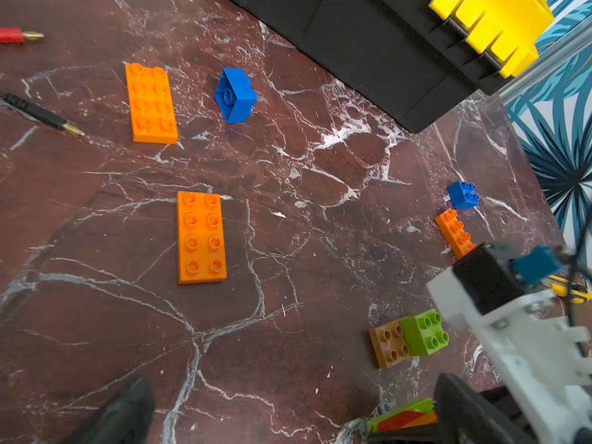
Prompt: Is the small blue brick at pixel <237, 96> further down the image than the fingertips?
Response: No.

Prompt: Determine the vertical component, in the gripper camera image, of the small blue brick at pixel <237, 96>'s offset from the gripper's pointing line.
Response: Up 6.4 cm.

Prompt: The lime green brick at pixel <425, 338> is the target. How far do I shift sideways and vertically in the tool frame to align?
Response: Right 11.8 cm, down 11.4 cm.

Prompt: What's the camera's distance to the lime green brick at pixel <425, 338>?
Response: 25.9 cm.

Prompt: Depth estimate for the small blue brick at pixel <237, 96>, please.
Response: 25.3 cm.

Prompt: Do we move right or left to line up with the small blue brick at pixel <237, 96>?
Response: Left.

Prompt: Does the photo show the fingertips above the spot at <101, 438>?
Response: Yes.

